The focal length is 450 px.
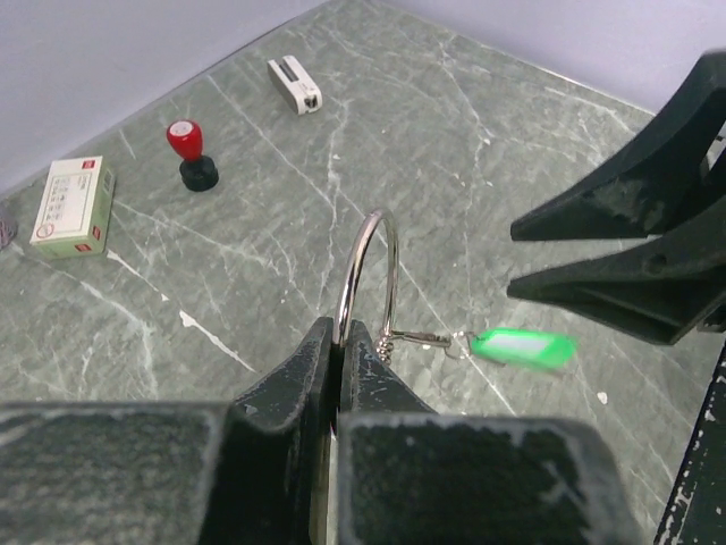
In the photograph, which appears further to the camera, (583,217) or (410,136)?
(410,136)

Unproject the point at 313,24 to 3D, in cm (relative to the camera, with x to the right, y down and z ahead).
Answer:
(-7.8, -40.7, 71.4)

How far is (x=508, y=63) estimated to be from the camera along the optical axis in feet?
2.18

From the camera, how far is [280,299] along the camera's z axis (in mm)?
438

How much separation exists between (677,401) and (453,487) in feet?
1.49

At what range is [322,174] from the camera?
530 mm

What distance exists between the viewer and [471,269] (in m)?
0.46

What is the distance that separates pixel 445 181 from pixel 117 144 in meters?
0.41

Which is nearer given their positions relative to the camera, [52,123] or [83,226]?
[83,226]

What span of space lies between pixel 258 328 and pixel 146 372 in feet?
0.34

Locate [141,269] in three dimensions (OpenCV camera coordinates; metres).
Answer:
(-0.226, -0.006, 0.454)

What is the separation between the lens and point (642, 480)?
13.85 inches

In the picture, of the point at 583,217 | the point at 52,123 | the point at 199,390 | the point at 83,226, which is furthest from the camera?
the point at 52,123

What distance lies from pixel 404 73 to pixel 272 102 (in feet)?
0.65

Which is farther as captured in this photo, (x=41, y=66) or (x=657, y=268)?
(x=41, y=66)

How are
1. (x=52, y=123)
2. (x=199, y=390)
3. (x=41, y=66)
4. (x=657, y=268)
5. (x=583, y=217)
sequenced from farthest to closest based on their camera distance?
1. (x=52, y=123)
2. (x=41, y=66)
3. (x=199, y=390)
4. (x=583, y=217)
5. (x=657, y=268)

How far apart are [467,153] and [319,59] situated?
282 mm

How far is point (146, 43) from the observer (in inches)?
22.54

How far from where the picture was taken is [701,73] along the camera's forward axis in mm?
172

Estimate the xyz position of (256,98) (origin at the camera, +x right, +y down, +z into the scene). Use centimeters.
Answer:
(-14.4, -24.4, 60.8)

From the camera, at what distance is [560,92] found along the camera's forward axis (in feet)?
2.06

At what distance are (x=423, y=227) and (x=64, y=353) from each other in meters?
0.37

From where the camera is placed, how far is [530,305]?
43.7 cm
